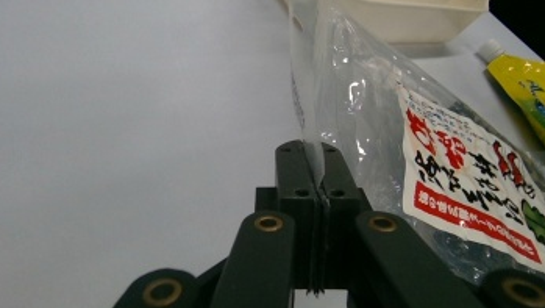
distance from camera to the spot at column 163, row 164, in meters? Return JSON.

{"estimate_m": 0.159}

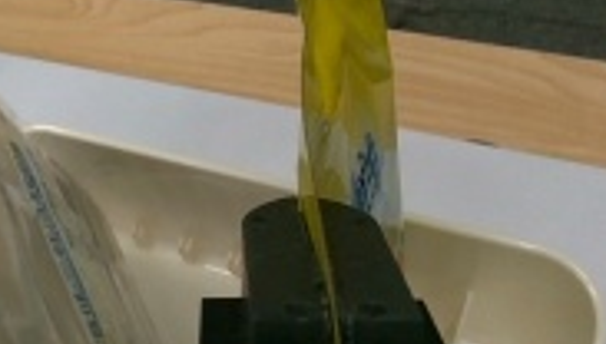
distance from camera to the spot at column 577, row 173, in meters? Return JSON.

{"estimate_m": 0.342}

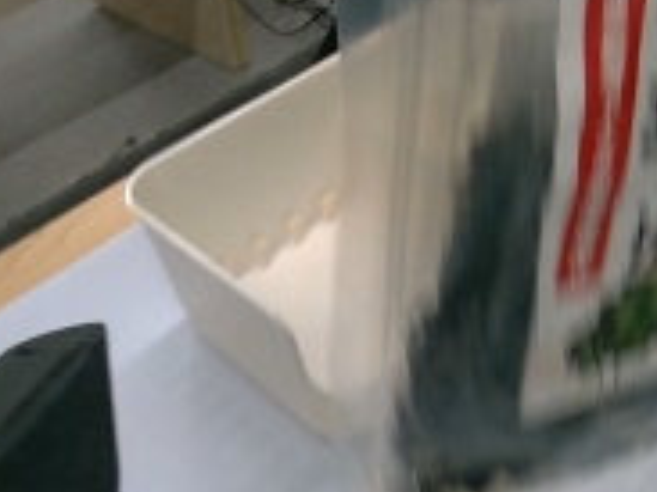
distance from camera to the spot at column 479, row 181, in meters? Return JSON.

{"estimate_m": 0.162}

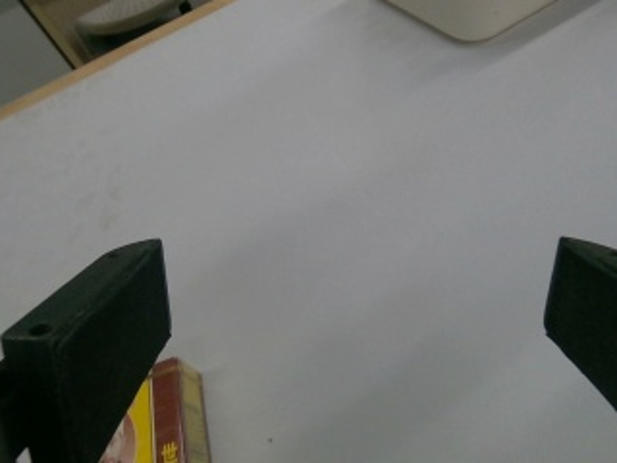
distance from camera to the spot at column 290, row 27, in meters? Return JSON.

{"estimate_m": 0.334}

